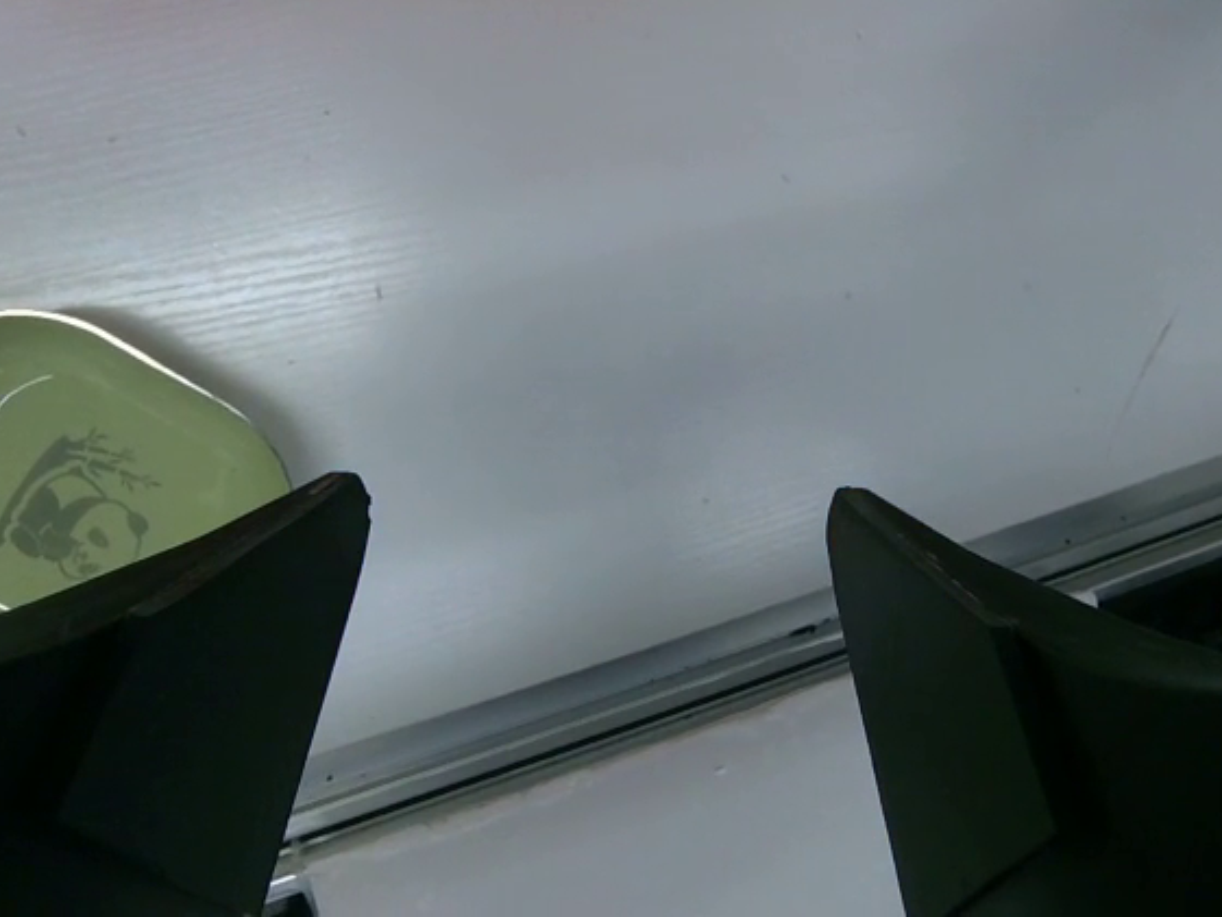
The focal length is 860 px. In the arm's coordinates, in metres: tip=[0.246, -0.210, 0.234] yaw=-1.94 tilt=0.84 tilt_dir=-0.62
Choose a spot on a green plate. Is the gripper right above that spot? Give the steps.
Green plate: pixel (83, 460)
Where the gripper would land: (474, 401)
Offset right in the picture ≈ -0.148 m
Offset up in the picture ≈ -0.022 m
Picture right, in the arm's axes = (cos(yaw), sin(yaw)) = (cos(-1.94), sin(-1.94)) = (-0.361, -0.933)
Picture up, in the arm's axes = (-sin(yaw), cos(yaw)) = (0.933, -0.361)
Move = offset right × picture right + offset up × picture up = -0.148 × (-0.361, -0.933) + (-0.022) × (0.933, -0.361) = (0.033, 0.146) m
Target = tip + move = (0.246, -0.210) + (0.033, 0.146) = (0.279, -0.064) m
Length of the move = √(0.033² + 0.146²) = 0.150 m
Lined up (within 0.02 m)? 0.150 ≥ 0.02, so no
